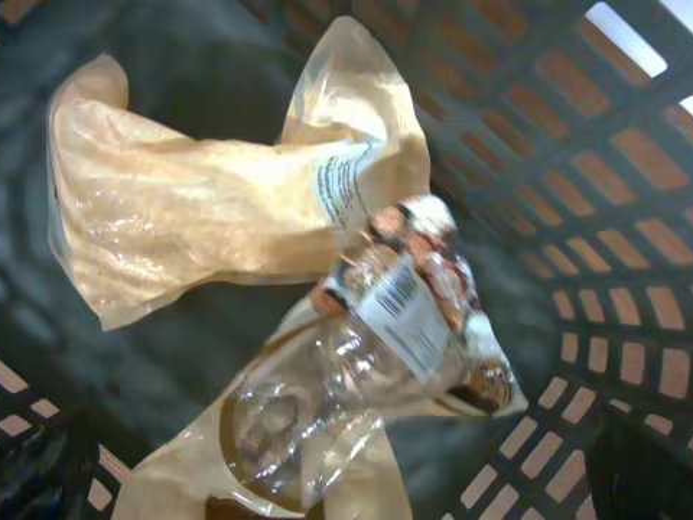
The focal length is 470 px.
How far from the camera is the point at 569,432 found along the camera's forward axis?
0.781 feet

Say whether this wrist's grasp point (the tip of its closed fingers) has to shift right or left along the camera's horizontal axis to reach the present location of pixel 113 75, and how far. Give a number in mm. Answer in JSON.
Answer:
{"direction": "left", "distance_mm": 108}

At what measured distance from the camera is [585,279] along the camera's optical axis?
0.791ft

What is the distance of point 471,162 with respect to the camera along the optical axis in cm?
23.3

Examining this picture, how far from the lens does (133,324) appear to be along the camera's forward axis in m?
0.275

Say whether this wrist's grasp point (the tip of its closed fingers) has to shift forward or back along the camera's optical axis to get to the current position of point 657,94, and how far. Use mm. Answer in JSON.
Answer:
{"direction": "forward", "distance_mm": 38}

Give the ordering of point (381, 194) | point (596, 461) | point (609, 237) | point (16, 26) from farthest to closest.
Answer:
1. point (16, 26)
2. point (381, 194)
3. point (609, 237)
4. point (596, 461)

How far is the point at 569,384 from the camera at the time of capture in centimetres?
25.9

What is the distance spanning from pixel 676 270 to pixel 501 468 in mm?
140

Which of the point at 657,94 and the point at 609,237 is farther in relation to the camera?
the point at 609,237

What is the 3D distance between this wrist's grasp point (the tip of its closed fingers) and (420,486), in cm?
22.2

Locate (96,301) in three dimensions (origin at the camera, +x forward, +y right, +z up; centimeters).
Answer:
(25.6, -13.8, -2.3)

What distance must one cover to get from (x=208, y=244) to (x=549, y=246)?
17.8cm

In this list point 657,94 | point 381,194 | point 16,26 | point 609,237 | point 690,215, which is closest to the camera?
point 657,94

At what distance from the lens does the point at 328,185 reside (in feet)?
0.718

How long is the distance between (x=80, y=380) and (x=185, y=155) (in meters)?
0.154

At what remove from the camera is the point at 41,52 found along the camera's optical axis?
27.2cm

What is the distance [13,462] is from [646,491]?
0.095 meters

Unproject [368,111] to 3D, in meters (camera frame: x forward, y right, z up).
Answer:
(0.214, 0.010, 0.068)

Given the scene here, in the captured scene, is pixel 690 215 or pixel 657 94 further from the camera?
pixel 690 215

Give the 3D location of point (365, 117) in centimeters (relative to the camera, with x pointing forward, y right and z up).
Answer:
(21.4, 0.9, 6.5)

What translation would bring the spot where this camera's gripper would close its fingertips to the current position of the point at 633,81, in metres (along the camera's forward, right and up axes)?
(0.040, 0.084, 0.087)

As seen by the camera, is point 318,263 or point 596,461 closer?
point 596,461

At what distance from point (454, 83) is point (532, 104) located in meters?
0.036

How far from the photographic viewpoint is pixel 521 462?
0.819ft

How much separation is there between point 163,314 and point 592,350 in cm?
24.2

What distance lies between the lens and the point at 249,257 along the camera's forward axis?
24.8 centimetres
